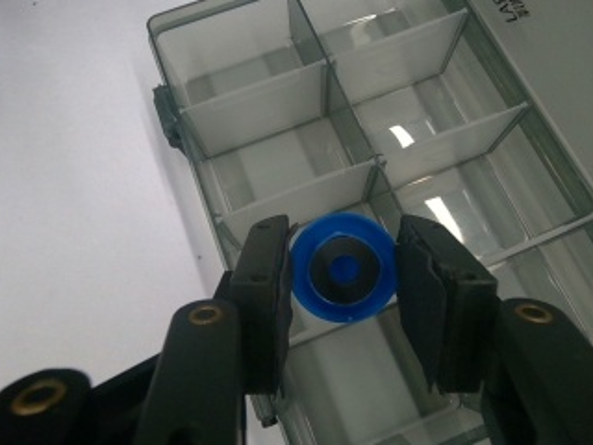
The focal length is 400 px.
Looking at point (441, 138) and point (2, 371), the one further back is point (2, 371).
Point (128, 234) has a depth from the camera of 19 cm.
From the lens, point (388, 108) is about 20 cm away.
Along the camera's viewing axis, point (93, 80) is 22 cm out.
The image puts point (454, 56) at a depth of 20 cm.
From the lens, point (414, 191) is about 19 cm away.
